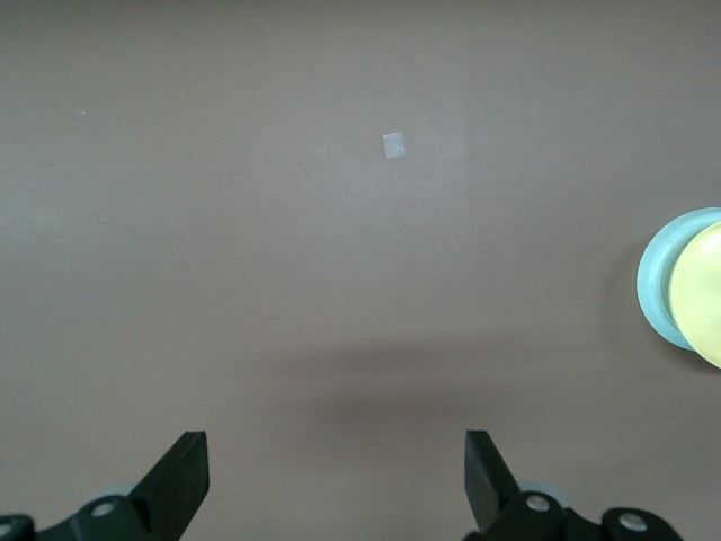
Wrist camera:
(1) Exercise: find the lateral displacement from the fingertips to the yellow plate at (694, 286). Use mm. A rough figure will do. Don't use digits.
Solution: right three hundred twenty-one millimetres
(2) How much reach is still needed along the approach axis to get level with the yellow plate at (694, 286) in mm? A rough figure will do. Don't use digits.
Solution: two hundred forty-seven millimetres
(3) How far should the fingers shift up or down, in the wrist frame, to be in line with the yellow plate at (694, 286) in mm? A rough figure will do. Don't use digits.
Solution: up thirty millimetres
